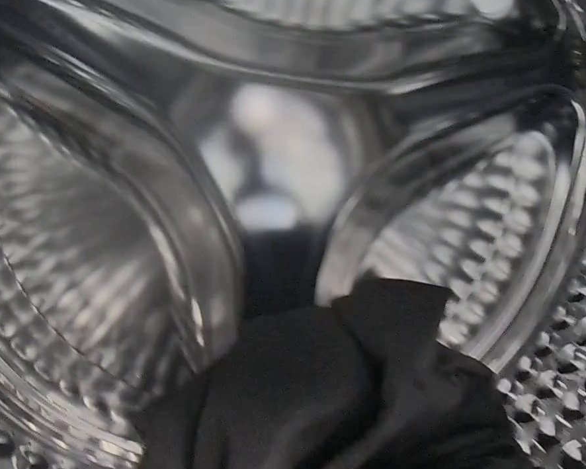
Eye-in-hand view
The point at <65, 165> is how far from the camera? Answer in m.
0.173 m.

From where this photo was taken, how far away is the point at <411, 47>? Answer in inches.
7.1 in.

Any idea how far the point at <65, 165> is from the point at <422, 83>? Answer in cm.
19.1 cm.

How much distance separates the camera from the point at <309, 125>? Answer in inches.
6.8 in.

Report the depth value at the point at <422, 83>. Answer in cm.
18.2 cm.

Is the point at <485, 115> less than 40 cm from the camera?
Yes.

